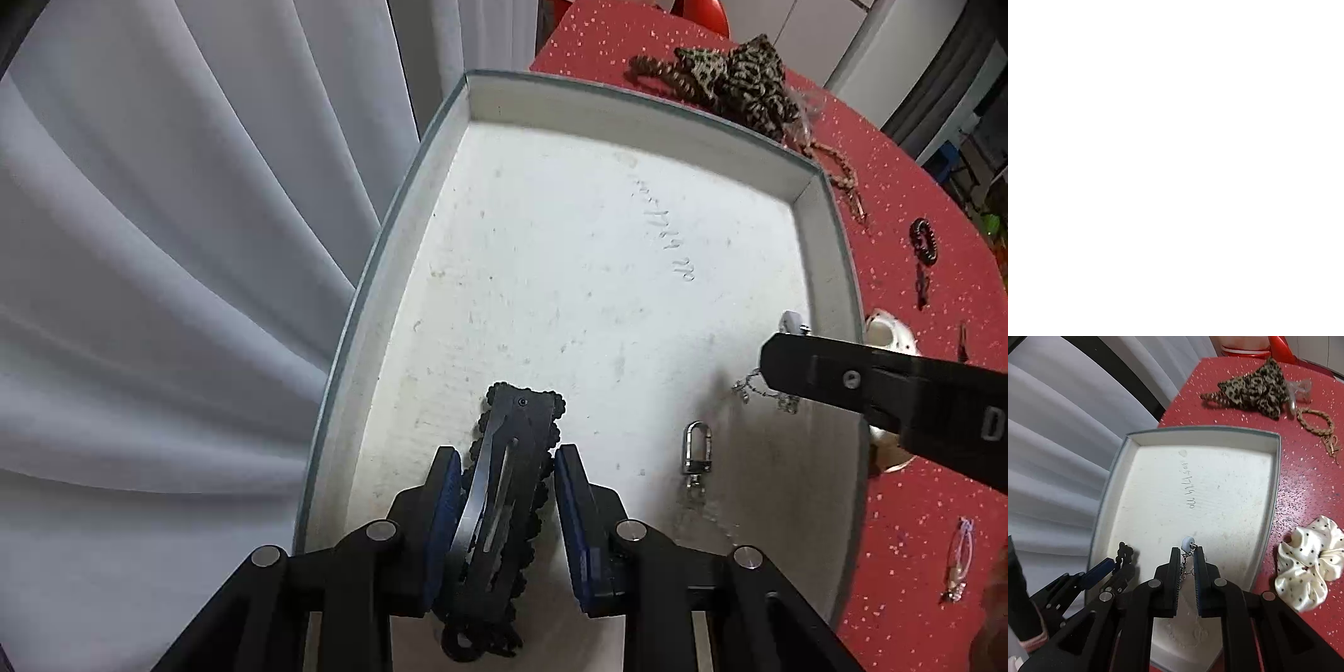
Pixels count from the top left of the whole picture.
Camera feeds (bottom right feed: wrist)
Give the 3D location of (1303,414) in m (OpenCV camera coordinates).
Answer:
(0.172, -0.129, 0.139)

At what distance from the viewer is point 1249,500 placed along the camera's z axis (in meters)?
0.15

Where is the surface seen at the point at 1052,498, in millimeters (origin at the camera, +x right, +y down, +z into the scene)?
(-257, -15, 255)

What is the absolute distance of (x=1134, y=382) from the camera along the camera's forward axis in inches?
16.08

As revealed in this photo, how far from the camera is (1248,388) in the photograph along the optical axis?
156 mm

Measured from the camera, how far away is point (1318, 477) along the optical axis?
0.12m

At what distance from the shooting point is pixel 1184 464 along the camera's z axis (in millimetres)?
197

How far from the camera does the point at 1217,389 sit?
216 mm

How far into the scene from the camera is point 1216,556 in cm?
15.3

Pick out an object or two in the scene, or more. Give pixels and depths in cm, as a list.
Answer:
- white round bead [1187,544]: 14.1 cm
- cream polka-dot satin scrunchie [1314,563]: 8.3 cm
- leopard-print fabric bow [1257,388]: 14.5 cm
- red speckled table [1319,496]: 11.8 cm

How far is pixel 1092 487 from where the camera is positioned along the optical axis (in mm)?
360

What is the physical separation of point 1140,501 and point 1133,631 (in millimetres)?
185

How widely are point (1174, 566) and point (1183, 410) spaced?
0.24 m

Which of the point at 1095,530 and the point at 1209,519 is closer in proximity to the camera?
the point at 1209,519

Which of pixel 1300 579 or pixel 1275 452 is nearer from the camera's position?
pixel 1300 579

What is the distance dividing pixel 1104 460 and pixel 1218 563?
356 millimetres

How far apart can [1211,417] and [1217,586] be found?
0.718 ft

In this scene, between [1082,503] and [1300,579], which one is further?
[1082,503]
